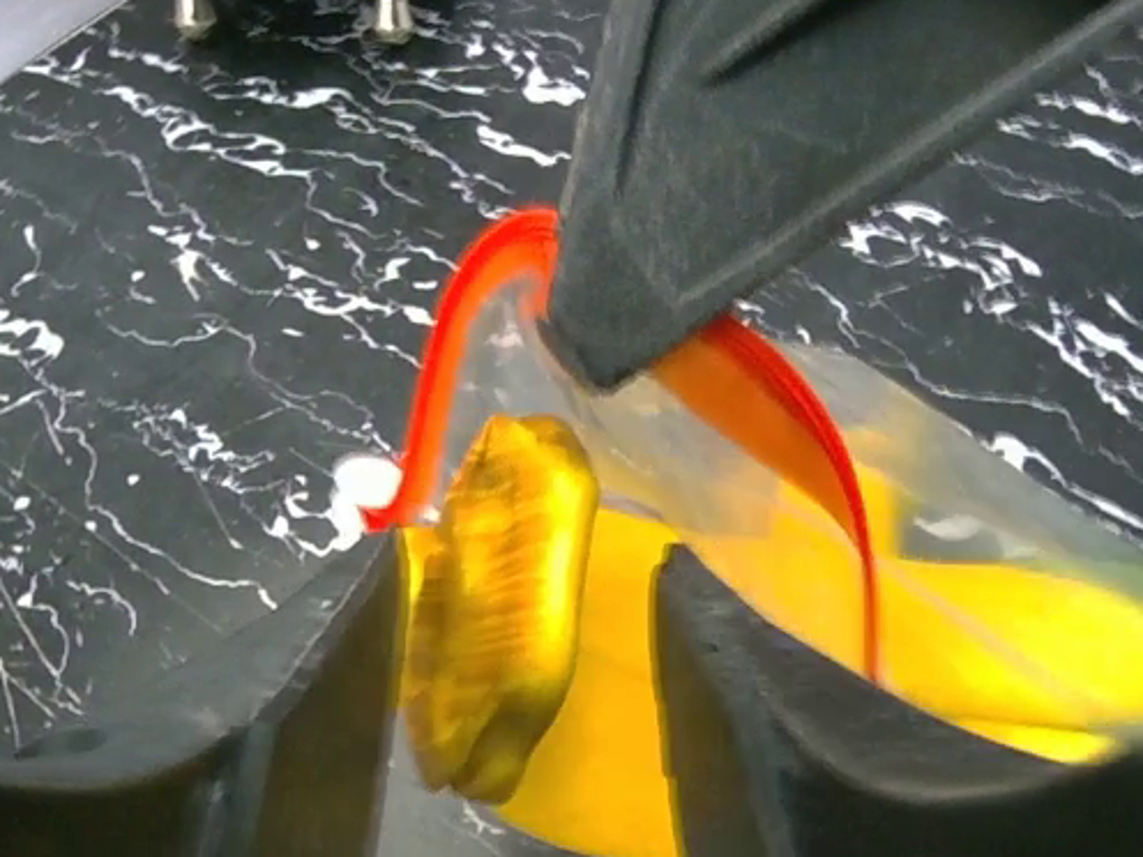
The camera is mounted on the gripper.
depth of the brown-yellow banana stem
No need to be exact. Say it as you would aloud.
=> one hundred twenty-nine millimetres
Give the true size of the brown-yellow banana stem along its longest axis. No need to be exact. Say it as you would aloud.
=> fifty-two millimetres
